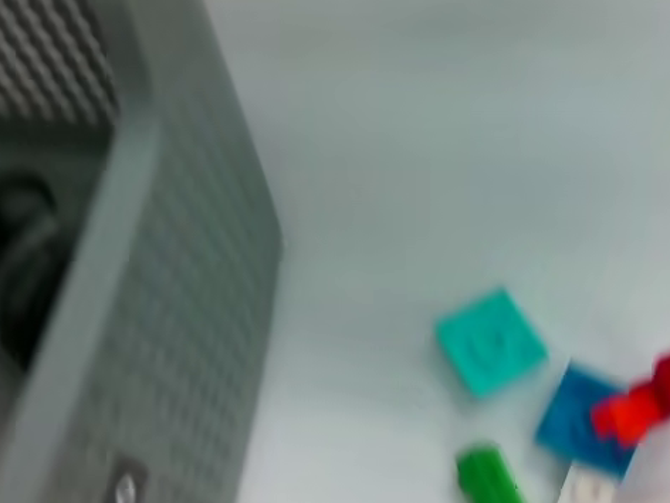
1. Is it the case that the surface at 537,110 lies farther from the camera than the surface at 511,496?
yep
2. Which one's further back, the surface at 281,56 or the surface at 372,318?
the surface at 281,56
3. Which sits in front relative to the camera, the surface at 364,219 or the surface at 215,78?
the surface at 215,78
